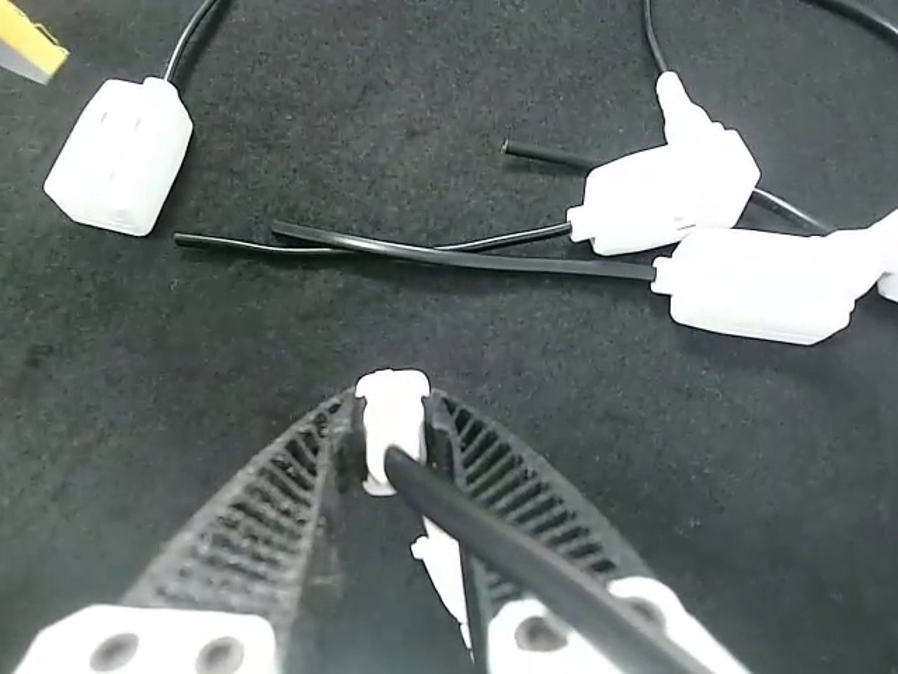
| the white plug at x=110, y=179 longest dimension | 2 in |
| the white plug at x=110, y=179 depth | 8 in |
